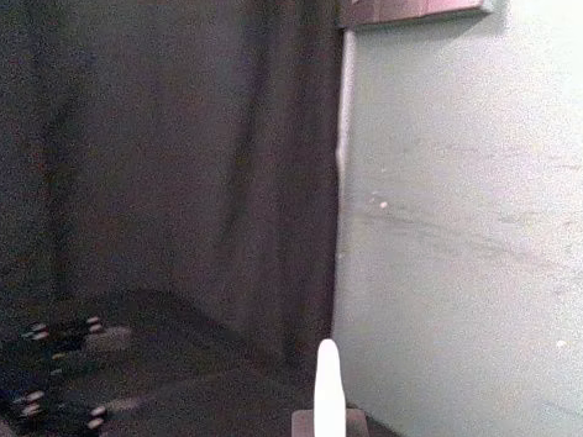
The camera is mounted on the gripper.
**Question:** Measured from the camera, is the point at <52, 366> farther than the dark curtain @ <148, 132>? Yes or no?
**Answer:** no

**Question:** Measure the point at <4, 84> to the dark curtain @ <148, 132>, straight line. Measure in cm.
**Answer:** approximately 21.0 cm

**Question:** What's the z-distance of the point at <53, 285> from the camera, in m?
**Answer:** approximately 0.789 m

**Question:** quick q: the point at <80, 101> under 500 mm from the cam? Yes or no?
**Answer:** no

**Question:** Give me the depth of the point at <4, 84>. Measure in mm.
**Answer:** approximately 678 mm

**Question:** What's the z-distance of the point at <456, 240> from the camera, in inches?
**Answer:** approximately 29.6 in

